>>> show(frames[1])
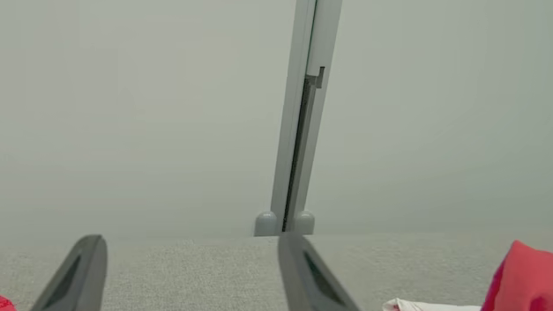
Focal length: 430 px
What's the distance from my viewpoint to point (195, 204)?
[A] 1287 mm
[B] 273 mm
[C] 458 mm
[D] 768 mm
[D] 768 mm
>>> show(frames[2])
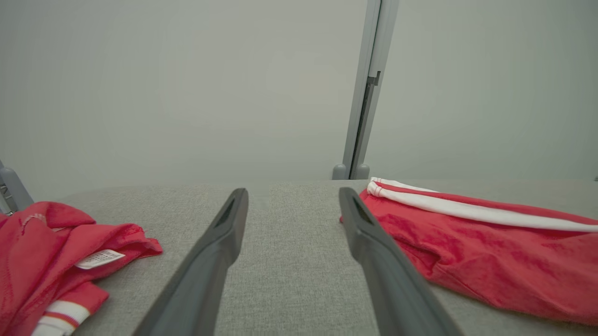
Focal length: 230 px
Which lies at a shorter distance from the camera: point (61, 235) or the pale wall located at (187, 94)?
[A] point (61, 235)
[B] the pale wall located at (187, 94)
[A] point (61, 235)
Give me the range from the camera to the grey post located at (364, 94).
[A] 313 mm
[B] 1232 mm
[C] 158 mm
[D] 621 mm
[D] 621 mm
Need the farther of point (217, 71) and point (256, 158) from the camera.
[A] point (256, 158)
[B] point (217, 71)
[A] point (256, 158)
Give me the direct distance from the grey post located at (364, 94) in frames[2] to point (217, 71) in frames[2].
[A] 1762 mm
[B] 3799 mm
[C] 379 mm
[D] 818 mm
[C] 379 mm
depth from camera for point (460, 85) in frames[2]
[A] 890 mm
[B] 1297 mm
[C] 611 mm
[C] 611 mm
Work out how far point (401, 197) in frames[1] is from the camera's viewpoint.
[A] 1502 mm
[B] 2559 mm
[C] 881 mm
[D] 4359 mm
[C] 881 mm
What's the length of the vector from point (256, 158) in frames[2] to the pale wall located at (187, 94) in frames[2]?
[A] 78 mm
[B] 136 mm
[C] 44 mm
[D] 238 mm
[D] 238 mm
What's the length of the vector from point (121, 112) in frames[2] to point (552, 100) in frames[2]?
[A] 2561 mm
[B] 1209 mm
[B] 1209 mm
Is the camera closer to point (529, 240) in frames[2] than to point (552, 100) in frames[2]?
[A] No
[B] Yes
[B] Yes
